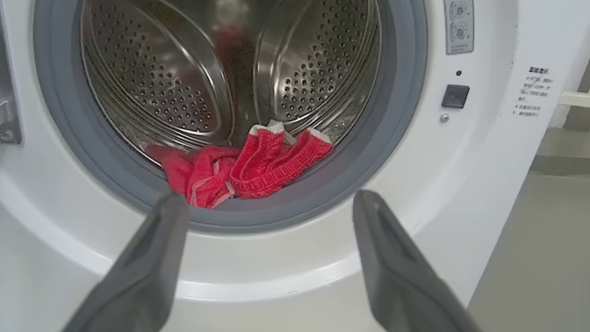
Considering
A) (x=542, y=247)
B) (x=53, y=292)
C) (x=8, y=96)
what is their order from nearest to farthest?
(x=8, y=96) < (x=53, y=292) < (x=542, y=247)

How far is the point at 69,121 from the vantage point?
1.154 feet

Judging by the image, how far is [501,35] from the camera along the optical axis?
365 millimetres

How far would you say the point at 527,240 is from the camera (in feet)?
3.349

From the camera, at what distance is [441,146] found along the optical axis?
423 mm

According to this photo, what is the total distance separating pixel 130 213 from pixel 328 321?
0.825ft

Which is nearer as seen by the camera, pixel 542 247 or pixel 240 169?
pixel 240 169

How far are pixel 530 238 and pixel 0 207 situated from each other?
1.057 metres

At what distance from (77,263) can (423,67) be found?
373mm

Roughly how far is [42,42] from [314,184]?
27.9cm

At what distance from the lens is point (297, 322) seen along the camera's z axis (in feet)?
1.604

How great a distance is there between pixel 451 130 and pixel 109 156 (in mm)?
322

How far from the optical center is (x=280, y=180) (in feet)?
1.532

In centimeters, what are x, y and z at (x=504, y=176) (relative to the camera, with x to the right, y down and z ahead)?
(20.5, 1.1, 43.0)

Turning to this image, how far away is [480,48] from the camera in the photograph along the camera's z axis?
37.7 centimetres

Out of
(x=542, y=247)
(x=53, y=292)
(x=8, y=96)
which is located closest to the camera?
(x=8, y=96)

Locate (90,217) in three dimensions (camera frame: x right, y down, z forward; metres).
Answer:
(-0.197, 0.051, 0.404)

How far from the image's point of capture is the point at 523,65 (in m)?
0.372

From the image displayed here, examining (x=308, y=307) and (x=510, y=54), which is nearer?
(x=510, y=54)

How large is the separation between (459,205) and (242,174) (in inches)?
8.90

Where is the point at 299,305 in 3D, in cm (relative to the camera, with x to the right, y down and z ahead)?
(0.5, 15.2, 47.7)

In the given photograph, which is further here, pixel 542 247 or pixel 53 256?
pixel 542 247

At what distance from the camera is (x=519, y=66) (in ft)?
1.218
